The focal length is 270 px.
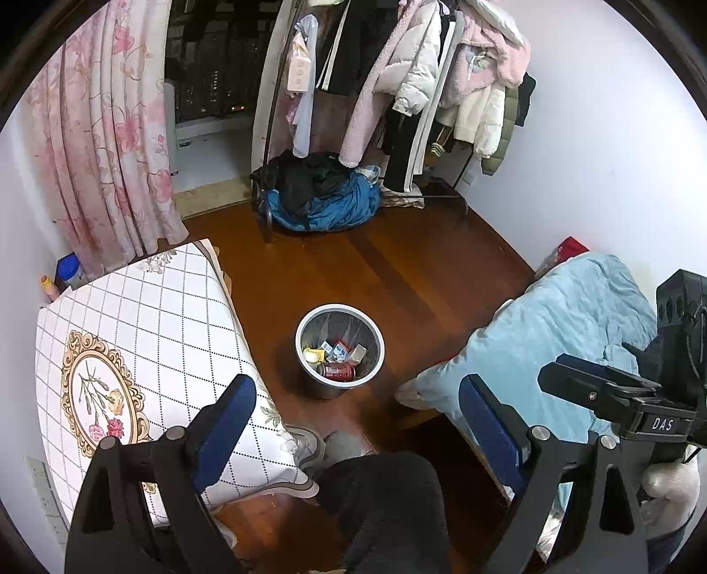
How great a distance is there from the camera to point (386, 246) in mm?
1438

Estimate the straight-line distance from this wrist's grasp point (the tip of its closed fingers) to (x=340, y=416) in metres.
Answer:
0.82

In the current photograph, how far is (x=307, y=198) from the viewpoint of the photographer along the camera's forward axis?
1.13m

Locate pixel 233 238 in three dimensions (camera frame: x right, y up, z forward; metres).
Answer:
(-0.606, 0.301, 1.214)

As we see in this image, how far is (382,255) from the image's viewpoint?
138.7 centimetres

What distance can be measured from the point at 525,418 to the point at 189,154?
8.152 ft

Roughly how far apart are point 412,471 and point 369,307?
0.85 m

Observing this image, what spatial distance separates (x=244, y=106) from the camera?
2.00 m

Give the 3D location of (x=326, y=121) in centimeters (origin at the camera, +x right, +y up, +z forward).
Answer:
(-15.8, 94.0, 119.7)

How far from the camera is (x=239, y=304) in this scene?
102.1 centimetres

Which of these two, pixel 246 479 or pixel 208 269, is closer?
pixel 246 479

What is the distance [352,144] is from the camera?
1.04 m

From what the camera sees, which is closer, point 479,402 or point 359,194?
point 479,402

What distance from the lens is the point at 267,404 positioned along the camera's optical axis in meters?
0.43

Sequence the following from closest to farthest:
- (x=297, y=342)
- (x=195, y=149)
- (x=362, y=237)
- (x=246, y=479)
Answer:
(x=246, y=479), (x=297, y=342), (x=362, y=237), (x=195, y=149)

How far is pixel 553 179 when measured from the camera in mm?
1289

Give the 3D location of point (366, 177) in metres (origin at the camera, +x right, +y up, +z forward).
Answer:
(0.050, 0.629, 1.292)

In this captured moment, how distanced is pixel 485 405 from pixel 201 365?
49.1 cm

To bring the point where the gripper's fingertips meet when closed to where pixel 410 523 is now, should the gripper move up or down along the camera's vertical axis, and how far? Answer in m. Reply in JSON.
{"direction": "down", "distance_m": 0.286}

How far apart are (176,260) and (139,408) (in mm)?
358

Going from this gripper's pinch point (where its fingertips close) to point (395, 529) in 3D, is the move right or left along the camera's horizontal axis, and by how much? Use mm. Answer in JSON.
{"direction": "right", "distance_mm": 55}

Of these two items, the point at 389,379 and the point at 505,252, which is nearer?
the point at 389,379

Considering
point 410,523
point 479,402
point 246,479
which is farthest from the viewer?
point 246,479

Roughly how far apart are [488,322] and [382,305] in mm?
595

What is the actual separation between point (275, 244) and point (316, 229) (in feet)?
0.70

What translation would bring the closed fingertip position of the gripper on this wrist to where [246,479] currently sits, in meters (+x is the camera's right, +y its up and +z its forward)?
(-0.179, -0.258, 0.212)

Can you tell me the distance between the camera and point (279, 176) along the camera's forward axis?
3.893 feet
